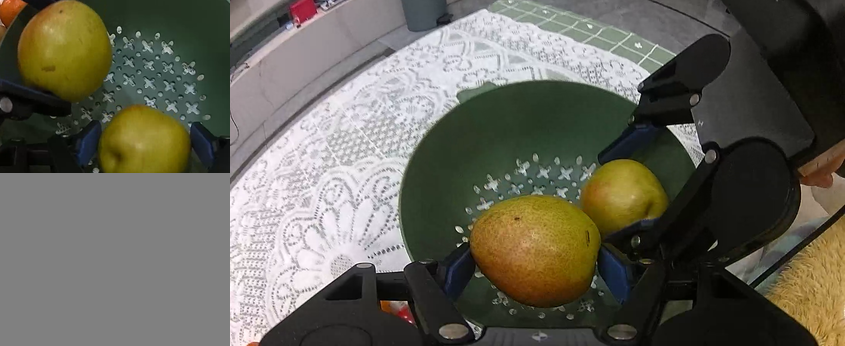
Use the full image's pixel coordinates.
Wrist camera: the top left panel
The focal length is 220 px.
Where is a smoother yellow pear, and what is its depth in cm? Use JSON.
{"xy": [144, 143], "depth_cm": 11.5}
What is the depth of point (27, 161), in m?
0.07
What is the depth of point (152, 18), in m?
0.22
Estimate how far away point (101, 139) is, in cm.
12.5
